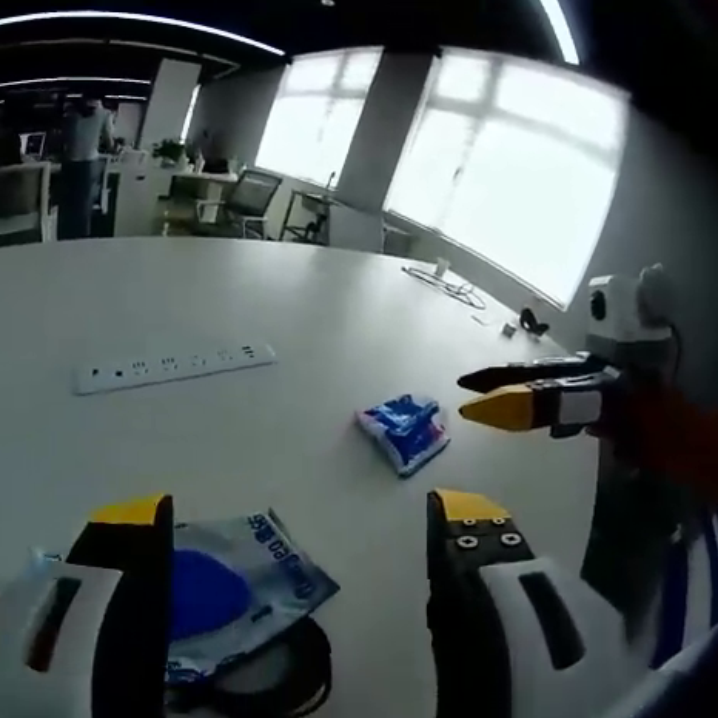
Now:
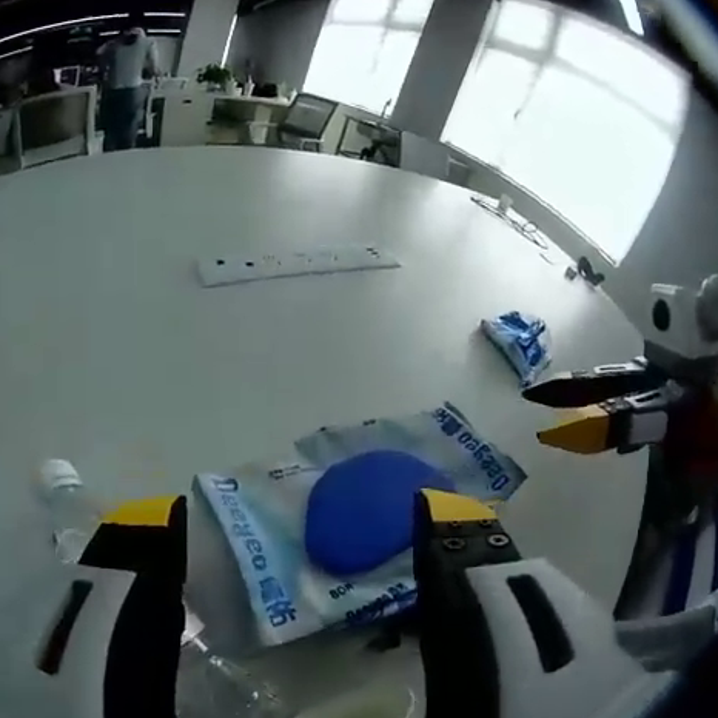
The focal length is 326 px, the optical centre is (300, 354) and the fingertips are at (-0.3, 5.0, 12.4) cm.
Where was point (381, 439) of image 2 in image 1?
[190, 541]
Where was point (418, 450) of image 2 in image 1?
[223, 554]
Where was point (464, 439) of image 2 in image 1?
[275, 547]
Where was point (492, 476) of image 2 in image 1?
[297, 585]
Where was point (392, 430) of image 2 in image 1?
[202, 533]
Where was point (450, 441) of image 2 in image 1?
[260, 548]
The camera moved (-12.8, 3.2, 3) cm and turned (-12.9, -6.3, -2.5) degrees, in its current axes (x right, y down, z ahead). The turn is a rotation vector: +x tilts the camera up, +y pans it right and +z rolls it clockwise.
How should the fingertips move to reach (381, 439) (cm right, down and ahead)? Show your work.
Match in image 1: (190, 541)
Lens distortion: too large to triangulate
Estimated depth ≈ 22.4 cm
Right of the camera ≈ 5.8 cm
Down from the camera ≈ 6.2 cm
Offset = (right, down, depth) - fingertips = (5.8, 6.2, 22.4) - (-0.3, 5.0, 12.4) = (6.1, 1.2, 10.0) cm
Between the fingers? no
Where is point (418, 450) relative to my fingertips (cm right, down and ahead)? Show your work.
Match in image 1: (223, 554)
Lens distortion: too large to triangulate
Estimated depth ≈ 22.1 cm
Right of the camera ≈ 8.7 cm
Down from the camera ≈ 7.1 cm
Offset = (right, down, depth) - fingertips = (8.7, 7.1, 22.1) - (-0.3, 5.0, 12.4) = (9.0, 2.1, 9.7) cm
Between the fingers? no
